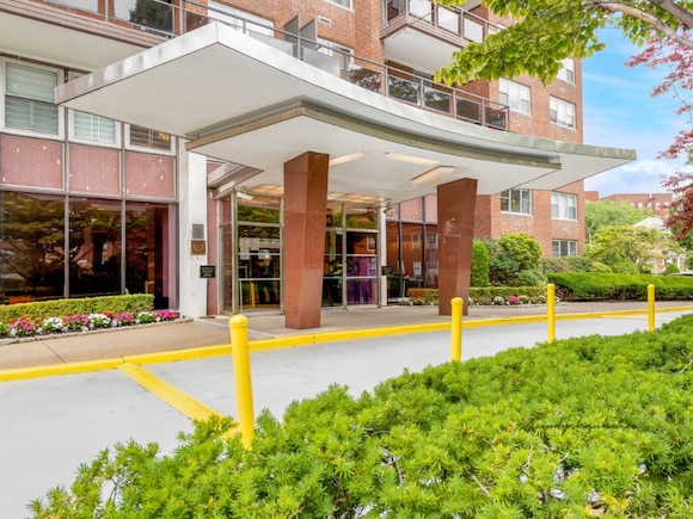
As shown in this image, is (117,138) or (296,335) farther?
(117,138)

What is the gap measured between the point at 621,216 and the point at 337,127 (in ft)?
261

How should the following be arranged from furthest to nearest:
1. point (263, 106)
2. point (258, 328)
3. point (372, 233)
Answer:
1. point (372, 233)
2. point (258, 328)
3. point (263, 106)

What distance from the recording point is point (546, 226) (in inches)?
1118

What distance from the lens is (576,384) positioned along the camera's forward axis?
3.29 meters

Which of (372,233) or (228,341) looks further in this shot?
(372,233)

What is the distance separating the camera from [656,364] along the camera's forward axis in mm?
4543

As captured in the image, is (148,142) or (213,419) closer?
(213,419)

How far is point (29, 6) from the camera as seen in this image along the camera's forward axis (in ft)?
38.2

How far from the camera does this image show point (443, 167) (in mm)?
13782

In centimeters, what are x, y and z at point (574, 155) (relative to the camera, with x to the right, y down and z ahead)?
(642, -293, 1344)

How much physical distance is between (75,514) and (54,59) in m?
15.2

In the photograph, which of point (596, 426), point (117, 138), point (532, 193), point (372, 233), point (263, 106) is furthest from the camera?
point (532, 193)

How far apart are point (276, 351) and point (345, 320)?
4.44 m

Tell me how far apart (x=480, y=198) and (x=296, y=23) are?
53.4 ft

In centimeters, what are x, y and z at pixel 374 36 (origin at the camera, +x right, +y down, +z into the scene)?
(119, -942, 2023)

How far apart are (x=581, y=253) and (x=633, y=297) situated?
289 inches

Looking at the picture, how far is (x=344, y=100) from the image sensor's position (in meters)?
9.34

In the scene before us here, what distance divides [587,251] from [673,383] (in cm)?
3232

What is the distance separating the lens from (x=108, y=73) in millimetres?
8294

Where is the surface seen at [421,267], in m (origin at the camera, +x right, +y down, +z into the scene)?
(3.45, 0.38, 22.09)

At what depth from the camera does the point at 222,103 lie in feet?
31.2

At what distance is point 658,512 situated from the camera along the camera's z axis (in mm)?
1860
